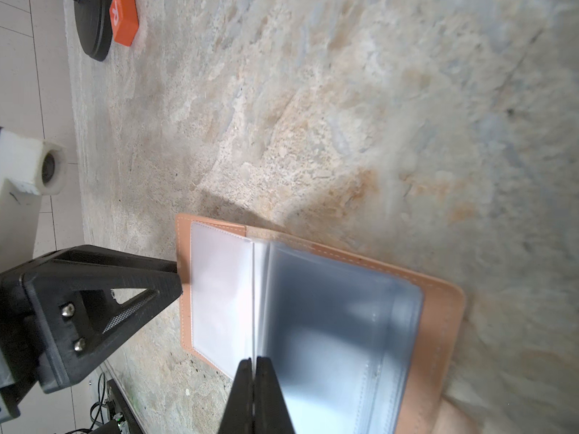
Measured from the camera, the sleeves at x=333, y=307 are 10.8 centimeters away.
The depth at the orange tag at x=122, y=18 is 22.2 centimeters.
The photo places the point at x=164, y=381 at a depth of 25.0 centimeters.
Going straight from the sleeves at x=333, y=307 to the orange tag at x=122, y=18 covers 29.8 centimeters.
